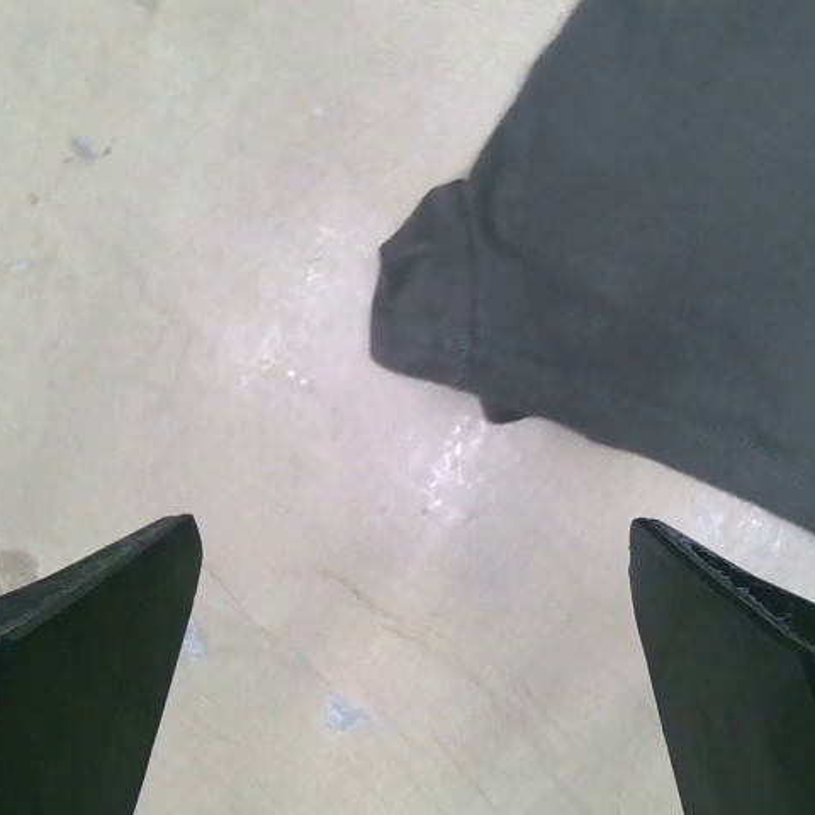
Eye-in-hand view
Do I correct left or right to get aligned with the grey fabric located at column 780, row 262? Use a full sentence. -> In this image, the grey fabric located at column 780, row 262 sits on the gripper's right.
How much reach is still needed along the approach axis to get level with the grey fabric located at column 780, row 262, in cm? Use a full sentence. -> Moving straight along its axis, the tool tip reaches the level of the grey fabric located at column 780, row 262 after 9.5 centimeters.
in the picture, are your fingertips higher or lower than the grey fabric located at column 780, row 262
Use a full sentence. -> The fingertips are lower in the picture.
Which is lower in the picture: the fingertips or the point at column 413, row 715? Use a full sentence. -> In the picture, the point at column 413, row 715 appears lower than the fingertips.
